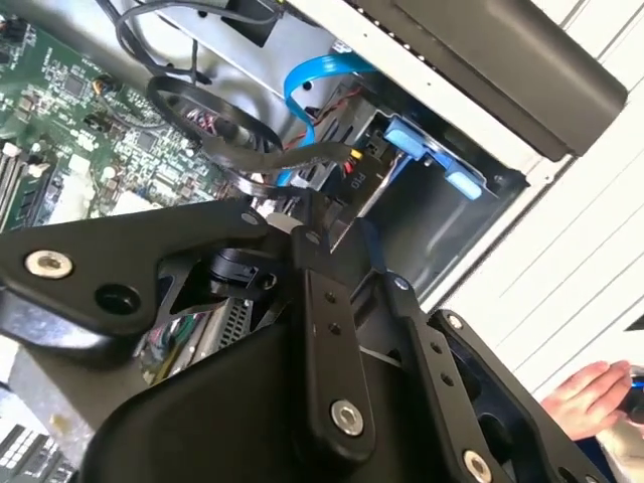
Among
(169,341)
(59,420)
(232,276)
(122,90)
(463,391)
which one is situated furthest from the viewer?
(169,341)

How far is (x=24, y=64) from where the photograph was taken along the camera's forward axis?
28.0cm

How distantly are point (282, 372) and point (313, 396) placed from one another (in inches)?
0.54

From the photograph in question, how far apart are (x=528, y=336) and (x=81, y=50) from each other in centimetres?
46.4

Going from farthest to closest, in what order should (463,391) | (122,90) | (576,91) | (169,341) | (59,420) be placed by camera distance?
1. (169,341)
2. (122,90)
3. (576,91)
4. (463,391)
5. (59,420)

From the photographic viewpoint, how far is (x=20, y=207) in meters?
0.302

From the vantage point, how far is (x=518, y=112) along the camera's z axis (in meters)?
0.146

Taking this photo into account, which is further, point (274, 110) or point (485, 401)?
point (274, 110)

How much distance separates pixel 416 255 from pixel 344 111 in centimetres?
8.7

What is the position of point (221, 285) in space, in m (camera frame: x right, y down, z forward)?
(-0.026, 0.012, 0.105)

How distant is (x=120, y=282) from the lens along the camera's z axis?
0.234 feet

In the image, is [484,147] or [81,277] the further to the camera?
[484,147]

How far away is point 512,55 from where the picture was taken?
0.458 feet

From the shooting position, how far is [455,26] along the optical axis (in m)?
0.135

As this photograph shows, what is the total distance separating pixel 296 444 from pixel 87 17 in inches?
12.89

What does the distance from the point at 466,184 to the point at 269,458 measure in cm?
13.8

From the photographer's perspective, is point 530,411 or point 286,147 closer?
point 530,411

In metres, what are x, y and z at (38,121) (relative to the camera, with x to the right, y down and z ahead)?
(-0.210, -0.088, 0.294)

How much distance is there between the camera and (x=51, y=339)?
64 millimetres

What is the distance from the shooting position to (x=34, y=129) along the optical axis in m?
0.296

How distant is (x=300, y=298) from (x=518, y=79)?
0.115 meters

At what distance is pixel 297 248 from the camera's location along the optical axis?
0.369 ft

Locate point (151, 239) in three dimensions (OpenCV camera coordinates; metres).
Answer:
(-0.036, 0.000, 0.085)
